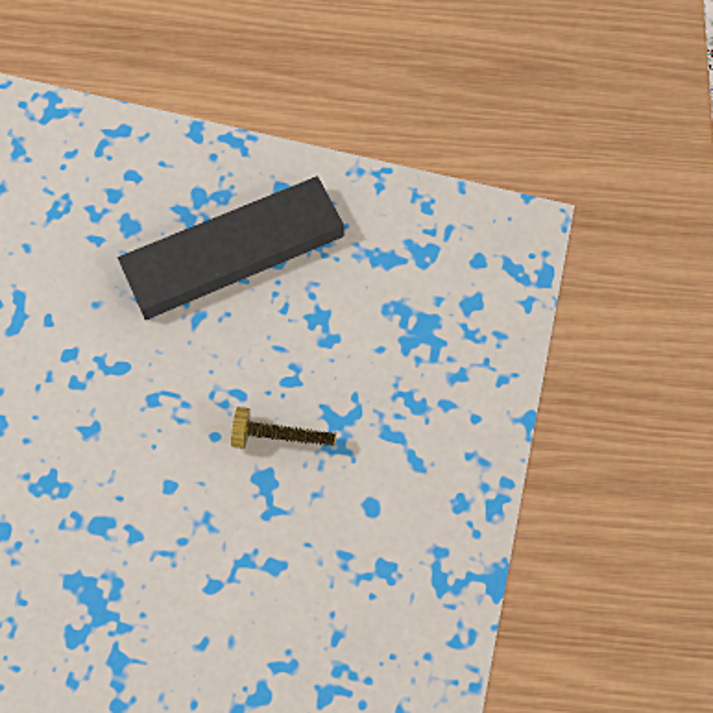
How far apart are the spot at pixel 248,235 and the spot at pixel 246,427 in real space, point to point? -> 3.0 inches
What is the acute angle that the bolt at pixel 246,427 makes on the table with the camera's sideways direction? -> 7°
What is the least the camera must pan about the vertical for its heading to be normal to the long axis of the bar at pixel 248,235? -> 26°
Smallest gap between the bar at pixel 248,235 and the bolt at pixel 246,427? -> 1.9 inches
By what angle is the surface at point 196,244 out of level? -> 0°
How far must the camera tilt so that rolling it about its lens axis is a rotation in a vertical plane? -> 70°
